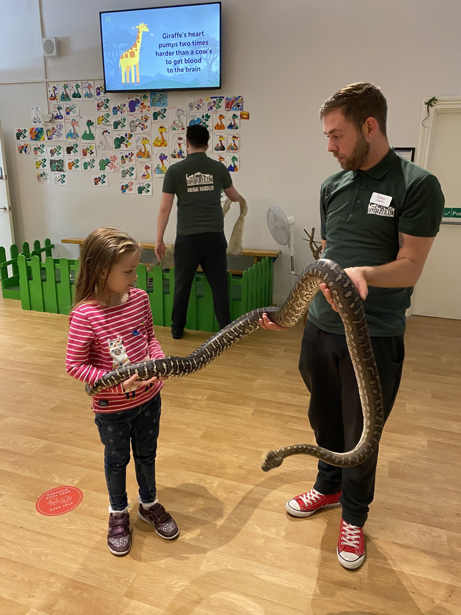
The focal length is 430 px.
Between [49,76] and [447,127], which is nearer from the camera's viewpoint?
[447,127]

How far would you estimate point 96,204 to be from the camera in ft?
18.8

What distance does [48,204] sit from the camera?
5.96m

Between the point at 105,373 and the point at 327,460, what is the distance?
0.83 metres

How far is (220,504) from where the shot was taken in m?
2.07

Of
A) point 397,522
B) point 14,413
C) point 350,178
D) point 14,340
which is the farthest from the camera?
point 14,340

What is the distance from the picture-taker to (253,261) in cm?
536

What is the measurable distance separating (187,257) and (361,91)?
104 inches

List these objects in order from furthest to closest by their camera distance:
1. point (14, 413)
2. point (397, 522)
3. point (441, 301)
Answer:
point (441, 301) > point (14, 413) > point (397, 522)

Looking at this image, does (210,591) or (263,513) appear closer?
(210,591)

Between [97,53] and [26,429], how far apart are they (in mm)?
4651

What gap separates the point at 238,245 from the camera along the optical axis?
15.9 ft

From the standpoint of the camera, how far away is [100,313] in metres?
1.62

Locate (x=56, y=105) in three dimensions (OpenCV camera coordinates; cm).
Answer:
(-223, -260, 556)

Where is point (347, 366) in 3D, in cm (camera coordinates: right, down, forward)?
(44, 22, 164)

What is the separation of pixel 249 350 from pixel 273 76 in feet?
10.0

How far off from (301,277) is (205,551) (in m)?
1.20

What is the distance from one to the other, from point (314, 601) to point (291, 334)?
2.86 m

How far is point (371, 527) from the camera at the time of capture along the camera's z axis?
1969 mm

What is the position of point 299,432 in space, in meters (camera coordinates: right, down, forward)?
(0.42, 0.76, 2.64)

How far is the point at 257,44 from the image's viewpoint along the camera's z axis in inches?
186

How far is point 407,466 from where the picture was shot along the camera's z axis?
2.36 m

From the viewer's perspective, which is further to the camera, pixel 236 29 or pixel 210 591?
pixel 236 29
